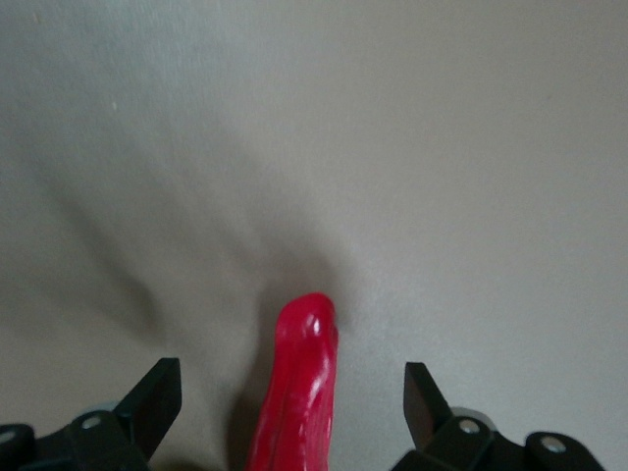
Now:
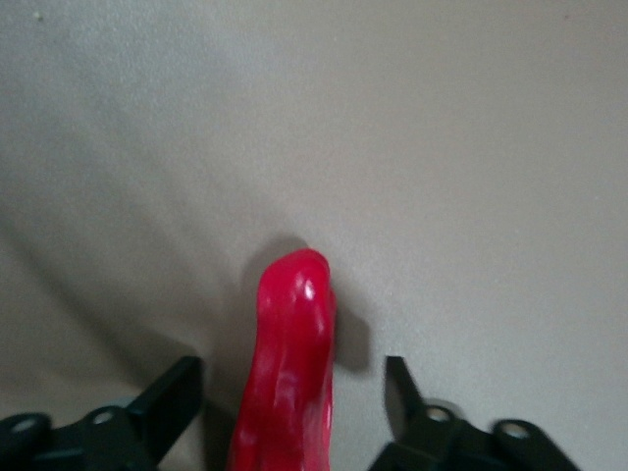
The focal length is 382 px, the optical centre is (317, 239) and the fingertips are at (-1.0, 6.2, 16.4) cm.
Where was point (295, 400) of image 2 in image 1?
[301, 415]
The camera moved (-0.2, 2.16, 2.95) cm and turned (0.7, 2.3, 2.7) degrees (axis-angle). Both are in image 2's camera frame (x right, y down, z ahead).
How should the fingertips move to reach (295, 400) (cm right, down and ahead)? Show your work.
Same point in image 1: (301, 415)
Lens distortion: small
Without the rotation = (301, 415) rotated by (-0.7, -2.3, -2.7) degrees = (294, 422)
Disparity in y = 422 − 400 = 22 px
Pixels from centre = 422 − 239 = 183 px
Depth = (focal length × move down − pixels from centre × move ahead) ÷ disparity = (382 × 2.16 − 183 × 2.95) ÷ 22 = (825.12 − 539.85) ÷ 22 = 285.27 ÷ 22 = 13.0 cm
Right of the camera = (x − centre x) × depth ÷ focal length = (295 − 317) × 13.0 ÷ 382 = -0.7 cm
Down from the camera = (y − centre y) × depth ÷ focal length = (400 − 239) × 13.0 ÷ 382 = 5.5 cm
Offset = (right, down, depth) − fingertips = (-0.7, 5.5, 13.0) − (-1.0, 6.2, 16.4) = (0.3, -0.7, -3.4) cm
If I closed now, would that point be between the fingertips? maybe
